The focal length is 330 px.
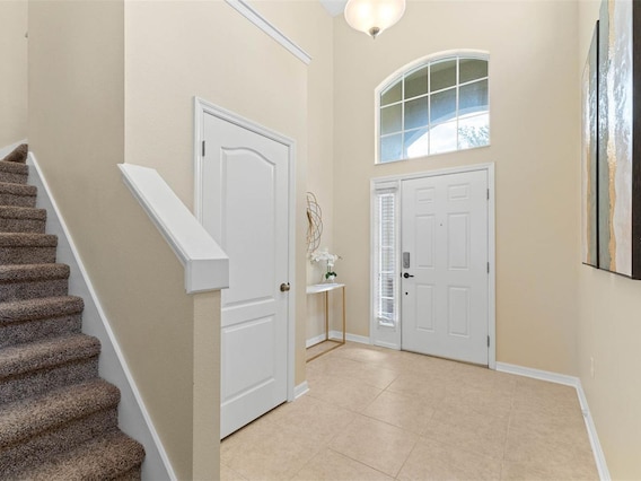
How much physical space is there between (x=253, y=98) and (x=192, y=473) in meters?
2.23

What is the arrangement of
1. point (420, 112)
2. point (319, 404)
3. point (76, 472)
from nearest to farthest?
point (76, 472)
point (319, 404)
point (420, 112)

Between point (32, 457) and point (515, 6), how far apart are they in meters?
4.76

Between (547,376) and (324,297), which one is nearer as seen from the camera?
(547,376)

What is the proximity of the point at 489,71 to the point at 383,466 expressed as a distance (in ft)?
12.0

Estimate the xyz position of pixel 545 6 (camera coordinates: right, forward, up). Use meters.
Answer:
(2.11, 3.15, 2.20)

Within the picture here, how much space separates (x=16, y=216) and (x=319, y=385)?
2.50m

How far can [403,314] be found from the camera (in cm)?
393

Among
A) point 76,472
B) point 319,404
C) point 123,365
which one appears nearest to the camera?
point 76,472

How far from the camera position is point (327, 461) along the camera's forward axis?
1.95 metres

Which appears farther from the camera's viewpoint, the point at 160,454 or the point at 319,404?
the point at 319,404

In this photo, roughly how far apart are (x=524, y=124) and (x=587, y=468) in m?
2.80

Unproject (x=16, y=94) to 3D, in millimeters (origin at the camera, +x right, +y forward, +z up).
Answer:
(-3000, 3288, 1441)

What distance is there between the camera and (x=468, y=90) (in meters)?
3.64

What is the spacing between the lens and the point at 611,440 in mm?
1704

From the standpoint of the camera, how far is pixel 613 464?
1.63m

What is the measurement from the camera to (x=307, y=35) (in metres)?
4.16

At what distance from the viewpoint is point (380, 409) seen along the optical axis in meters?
2.55

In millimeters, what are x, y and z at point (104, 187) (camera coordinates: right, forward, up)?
(-1082, 1670, 263)

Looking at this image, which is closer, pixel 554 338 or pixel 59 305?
pixel 59 305

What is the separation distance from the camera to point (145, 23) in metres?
1.75

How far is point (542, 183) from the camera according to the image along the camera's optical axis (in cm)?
315

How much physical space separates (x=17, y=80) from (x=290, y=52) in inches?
111
